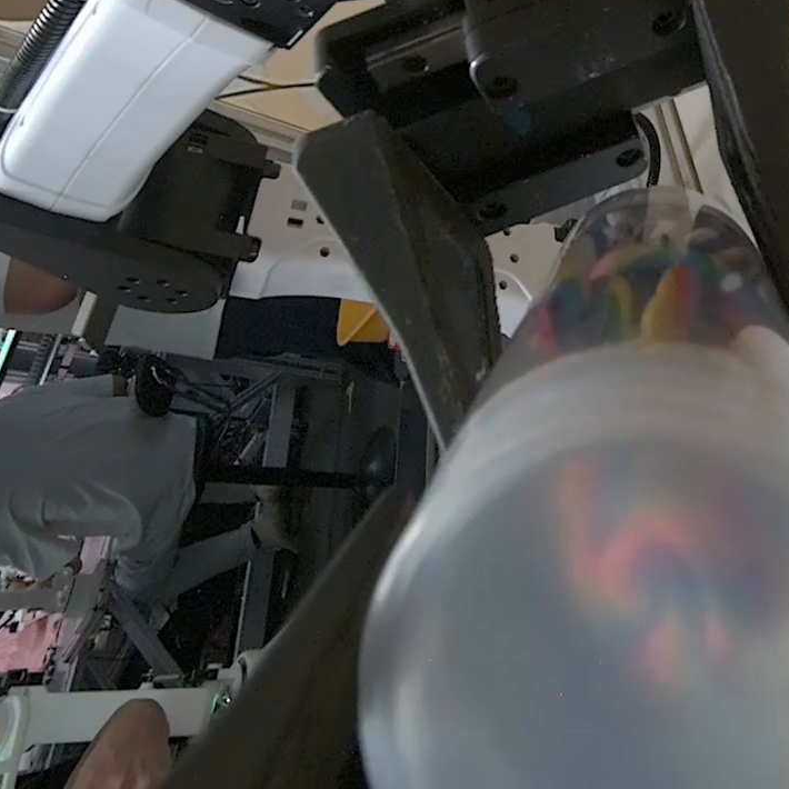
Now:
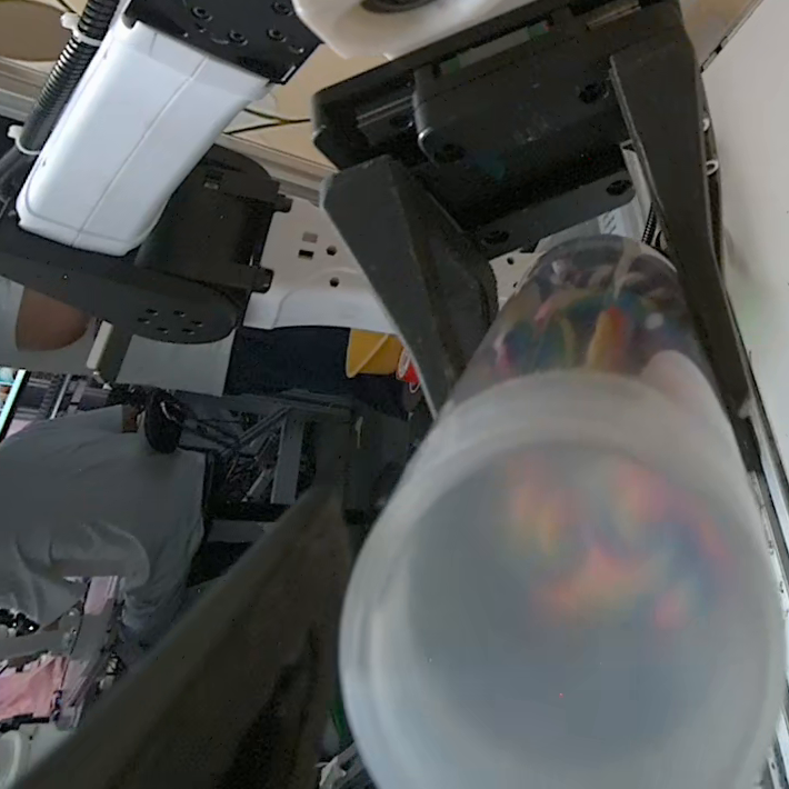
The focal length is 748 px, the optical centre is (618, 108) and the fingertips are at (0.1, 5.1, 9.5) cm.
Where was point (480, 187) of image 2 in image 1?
[487, 148]
